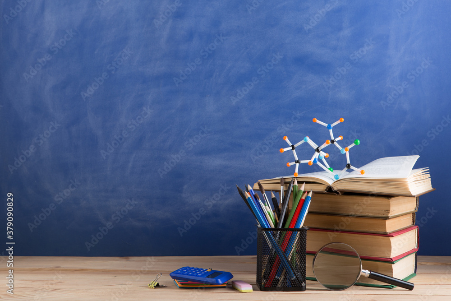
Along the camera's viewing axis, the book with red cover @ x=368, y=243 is 856 mm out.
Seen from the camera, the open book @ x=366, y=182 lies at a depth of 833 mm.
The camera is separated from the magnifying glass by 832 mm.
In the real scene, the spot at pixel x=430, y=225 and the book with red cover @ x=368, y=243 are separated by 370 mm, point to point.
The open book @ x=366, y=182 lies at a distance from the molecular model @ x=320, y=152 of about 128 mm.
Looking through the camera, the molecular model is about 938 mm away.
